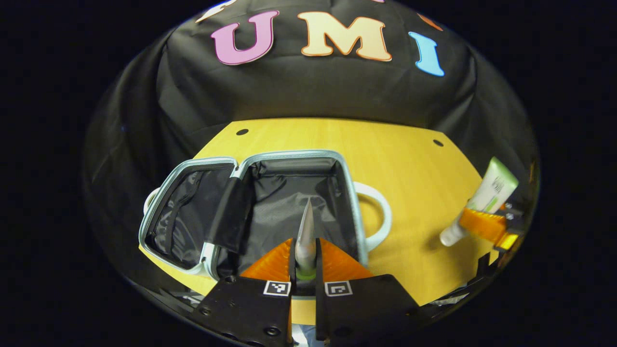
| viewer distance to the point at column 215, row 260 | 6.7 in |
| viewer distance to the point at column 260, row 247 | 9.3 in |
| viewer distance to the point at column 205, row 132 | 27.4 in |
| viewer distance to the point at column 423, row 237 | 9.2 in |
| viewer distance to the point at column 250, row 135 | 22.2 in |
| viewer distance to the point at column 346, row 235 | 9.3 in |
